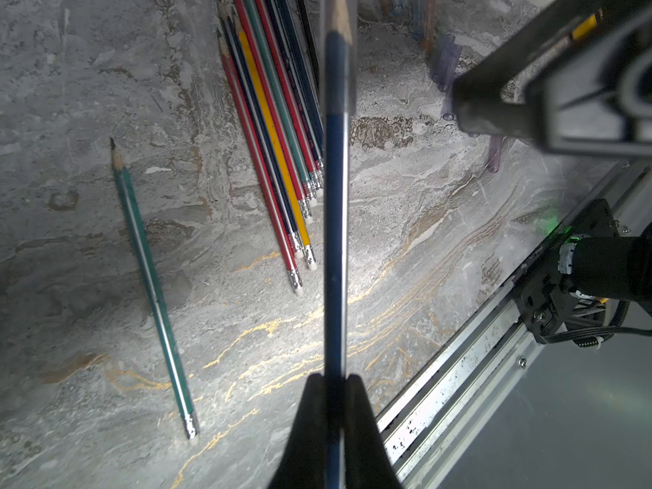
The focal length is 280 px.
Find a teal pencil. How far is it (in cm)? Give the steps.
Position in the image: (149, 283)
Endpoints: (111, 138), (194, 437)
Apparent size = √((194 − 111)² + (437 − 138)²) = 310 px
Physical size ≈ 18.6 cm
Depth = focal length × physical size ÷ apparent size = 280 × 18.6 ÷ 310 = 16.8 cm
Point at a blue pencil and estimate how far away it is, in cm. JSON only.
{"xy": [335, 239], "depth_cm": 9.0}
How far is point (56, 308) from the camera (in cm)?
16.2
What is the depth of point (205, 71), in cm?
19.7
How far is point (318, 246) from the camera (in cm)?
22.4
